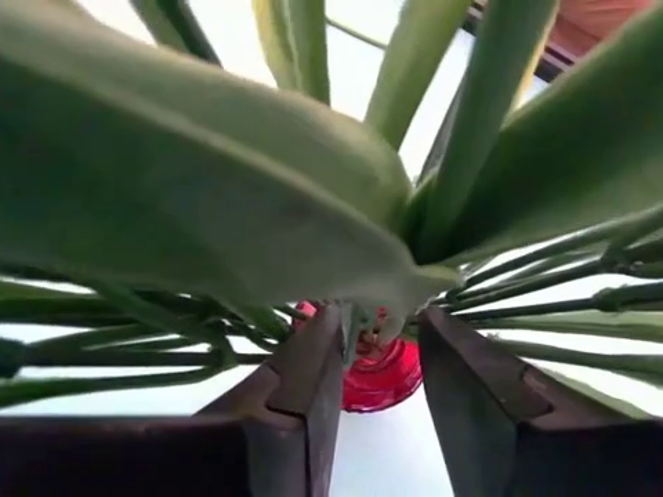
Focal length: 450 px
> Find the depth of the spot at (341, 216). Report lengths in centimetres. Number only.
7.2
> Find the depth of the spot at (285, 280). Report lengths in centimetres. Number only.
8.0
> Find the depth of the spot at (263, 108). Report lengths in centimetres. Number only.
6.7
